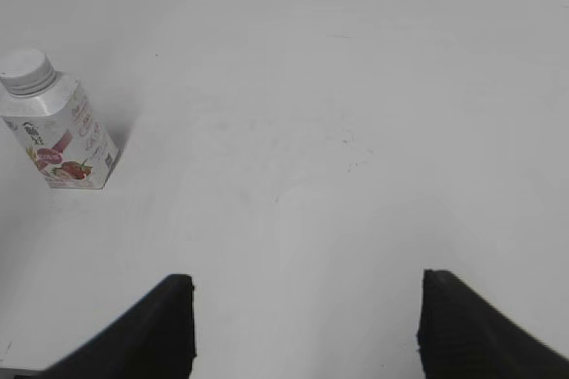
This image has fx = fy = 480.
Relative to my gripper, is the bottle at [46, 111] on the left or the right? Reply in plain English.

The lateral correction needed for the bottle at [46, 111] is to the left.

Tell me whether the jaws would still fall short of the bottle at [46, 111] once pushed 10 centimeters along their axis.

Yep.

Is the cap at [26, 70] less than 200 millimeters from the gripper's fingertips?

Nope.

